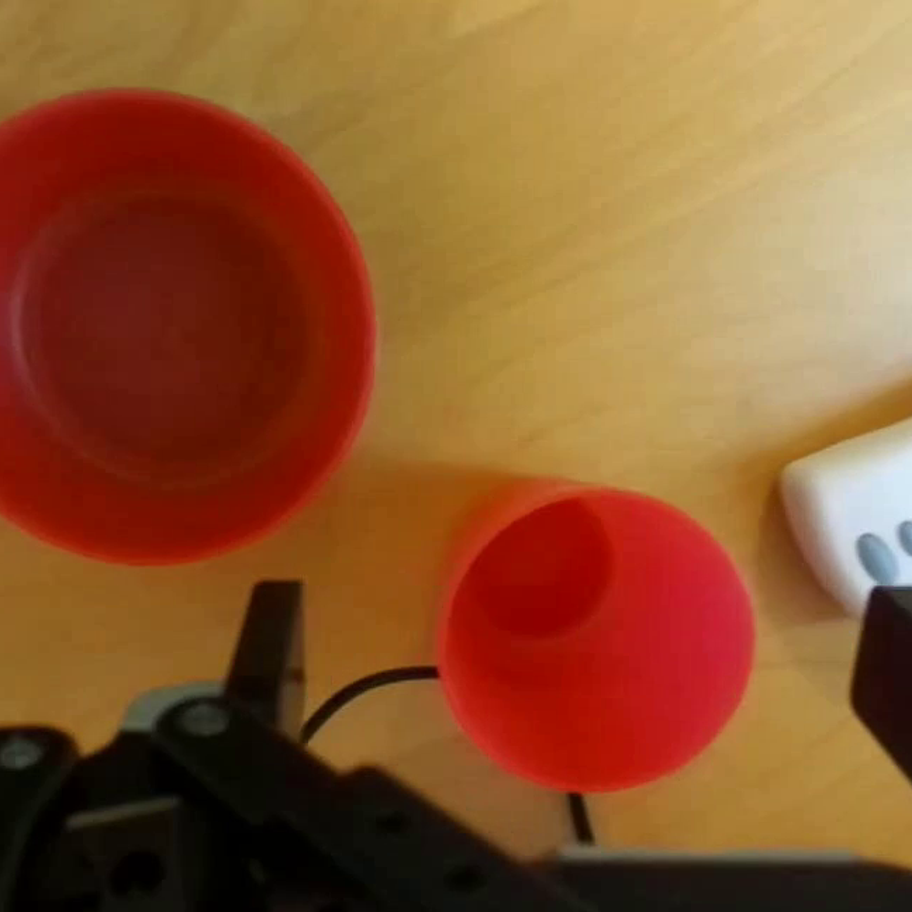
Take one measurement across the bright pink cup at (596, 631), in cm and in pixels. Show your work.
Actual span ~ 9.3 cm
Edge pixels: (580, 793), (612, 488)
Span in the image = sqrt((612 - 580)**2 + (793 - 488)**2) = 307 px
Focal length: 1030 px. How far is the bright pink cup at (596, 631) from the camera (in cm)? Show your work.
Depth = focal length * actual span / span in the image = 1030 * 9.3 / 307 = 31.2 cm
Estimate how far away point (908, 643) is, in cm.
14.4
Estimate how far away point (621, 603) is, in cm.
32.4
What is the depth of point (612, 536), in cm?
32.7
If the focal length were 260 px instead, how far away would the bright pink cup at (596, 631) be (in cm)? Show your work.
Depth = focal length * actual span / span in the image = 260 * 9.3 / 307 = 7.9 cm
